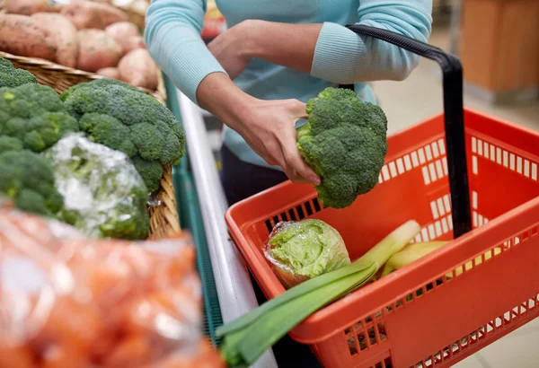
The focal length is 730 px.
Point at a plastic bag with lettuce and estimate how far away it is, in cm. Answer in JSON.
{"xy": [304, 250], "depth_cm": 104.6}
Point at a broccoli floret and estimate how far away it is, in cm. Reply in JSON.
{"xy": [133, 118], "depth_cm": 88.2}
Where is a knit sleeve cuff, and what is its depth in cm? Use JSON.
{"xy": [337, 54], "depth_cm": 108.6}
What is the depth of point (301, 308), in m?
0.84
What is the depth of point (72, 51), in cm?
146.3
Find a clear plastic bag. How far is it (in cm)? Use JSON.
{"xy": [99, 189], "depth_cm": 79.3}
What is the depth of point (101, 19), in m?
1.66
